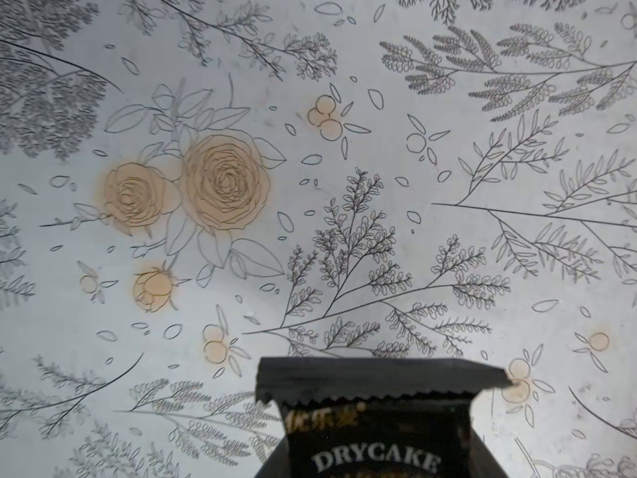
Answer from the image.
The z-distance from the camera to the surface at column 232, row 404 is 157 millimetres.
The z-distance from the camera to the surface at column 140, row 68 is 156 millimetres.
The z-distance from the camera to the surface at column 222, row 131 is 151 millimetres.
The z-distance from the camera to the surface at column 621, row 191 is 118 millimetres.
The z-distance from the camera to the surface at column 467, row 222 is 132 millimetres.
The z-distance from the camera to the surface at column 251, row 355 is 154 millimetres.
